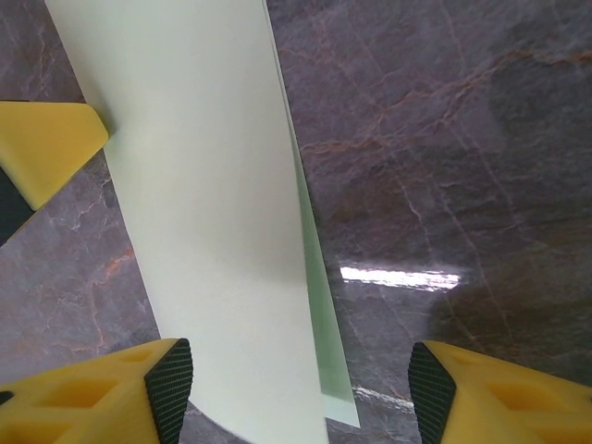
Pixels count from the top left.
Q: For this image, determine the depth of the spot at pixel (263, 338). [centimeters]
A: 13.5 cm.
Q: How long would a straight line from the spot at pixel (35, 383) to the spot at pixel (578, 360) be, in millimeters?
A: 111 mm.
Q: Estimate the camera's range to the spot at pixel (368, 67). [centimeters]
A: 8.3 cm.
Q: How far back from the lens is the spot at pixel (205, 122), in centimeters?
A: 11.5 cm.
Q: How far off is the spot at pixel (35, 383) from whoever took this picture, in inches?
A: 2.6 in.
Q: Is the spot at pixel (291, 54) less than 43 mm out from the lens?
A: No.
